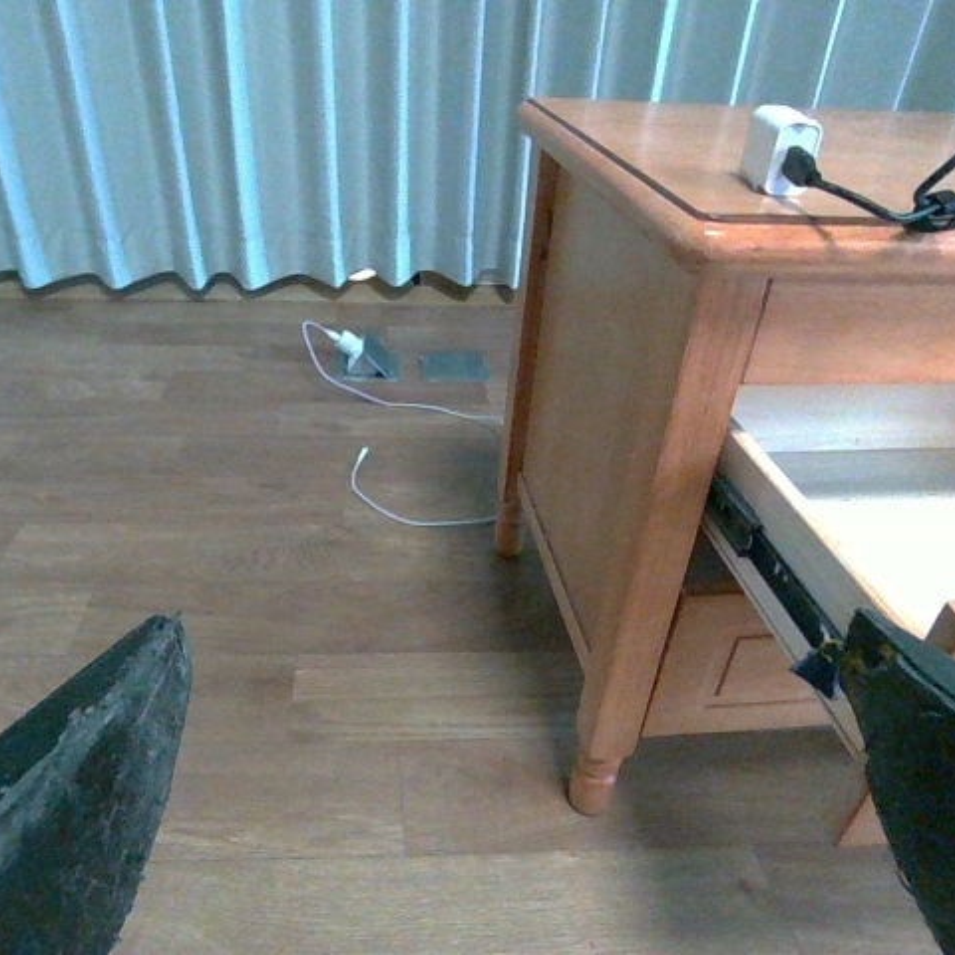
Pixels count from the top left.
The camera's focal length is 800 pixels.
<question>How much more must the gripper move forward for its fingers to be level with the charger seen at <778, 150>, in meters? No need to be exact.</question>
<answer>0.36 m.</answer>
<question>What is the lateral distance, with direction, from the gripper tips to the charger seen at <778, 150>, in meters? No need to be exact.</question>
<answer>Right by 0.17 m.</answer>
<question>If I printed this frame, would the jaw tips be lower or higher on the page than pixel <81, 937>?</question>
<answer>Higher.</answer>
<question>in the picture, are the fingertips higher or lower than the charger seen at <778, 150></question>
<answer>Lower.</answer>
